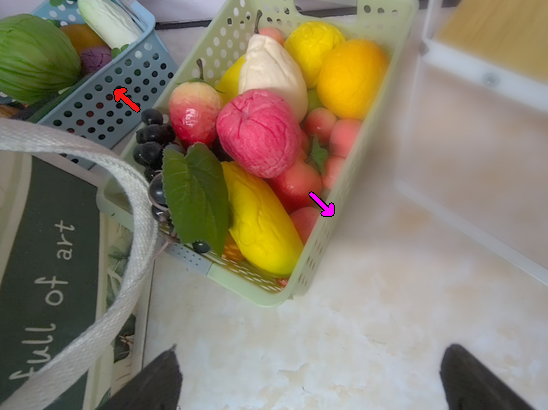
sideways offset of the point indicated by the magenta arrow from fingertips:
Right by 0.019m.
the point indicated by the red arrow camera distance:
0.354m.
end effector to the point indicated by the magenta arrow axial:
0.141m.
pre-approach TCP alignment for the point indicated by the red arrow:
Left by 0.242m, up by 0.046m.
